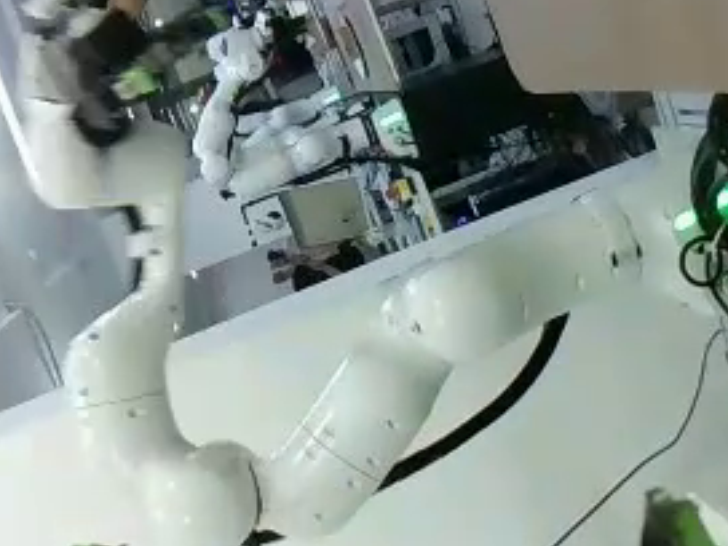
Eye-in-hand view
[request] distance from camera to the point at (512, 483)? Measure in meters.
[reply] 2.05 m
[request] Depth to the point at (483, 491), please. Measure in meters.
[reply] 2.05 m
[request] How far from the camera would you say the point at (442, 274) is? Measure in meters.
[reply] 0.96 m
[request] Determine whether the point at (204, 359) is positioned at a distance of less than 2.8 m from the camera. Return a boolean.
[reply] true
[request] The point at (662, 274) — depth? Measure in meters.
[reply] 1.00 m
